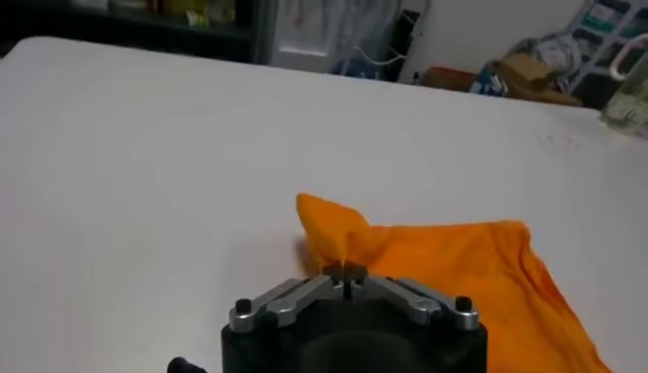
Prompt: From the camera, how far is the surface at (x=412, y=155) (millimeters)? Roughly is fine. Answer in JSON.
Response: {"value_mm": 466}

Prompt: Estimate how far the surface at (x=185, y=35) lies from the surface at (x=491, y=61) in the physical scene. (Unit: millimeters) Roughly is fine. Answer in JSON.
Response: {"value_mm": 1975}

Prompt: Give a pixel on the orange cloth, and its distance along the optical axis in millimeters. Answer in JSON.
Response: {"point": [456, 274], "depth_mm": 314}

